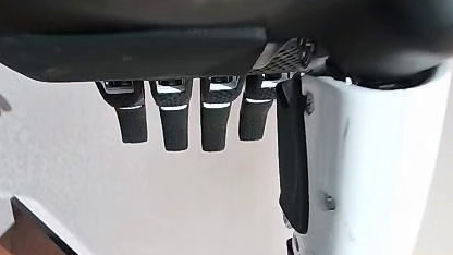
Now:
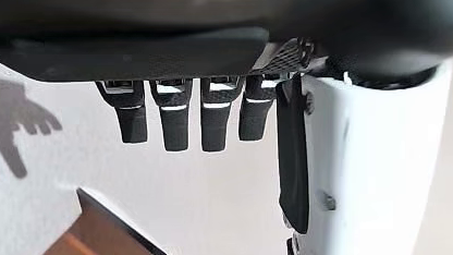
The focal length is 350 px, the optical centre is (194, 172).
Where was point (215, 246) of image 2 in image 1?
out of view
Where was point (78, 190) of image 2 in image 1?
[13, 199]
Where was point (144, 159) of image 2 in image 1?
[85, 169]
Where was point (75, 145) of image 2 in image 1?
[12, 151]
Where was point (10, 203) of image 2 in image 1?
out of view
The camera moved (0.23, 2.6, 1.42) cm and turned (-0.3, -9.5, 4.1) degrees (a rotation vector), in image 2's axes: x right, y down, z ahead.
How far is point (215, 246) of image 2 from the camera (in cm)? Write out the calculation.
Match in image 1: out of view, so can't triangulate
Estimated depth ≈ 84.6 cm
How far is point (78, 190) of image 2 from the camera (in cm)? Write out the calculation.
Match in image 1: (13, 199)
Lens distortion: small
Corrected for the turn = (13, 199) rotated by (0.3, 9.5, -4.1) degrees = (83, 205)
Parallax in y = 205 − 190 = 15 px
Pixels from centre = 205 − 172 = 33 px
Depth = (focal length × move down − pixels from centre × move ahead) / parallax = (350 × 2.6 − 33 × 1.42) / 15 = (910 − 46.86) / 15 = 863.14 / 15 = 57.5 cm
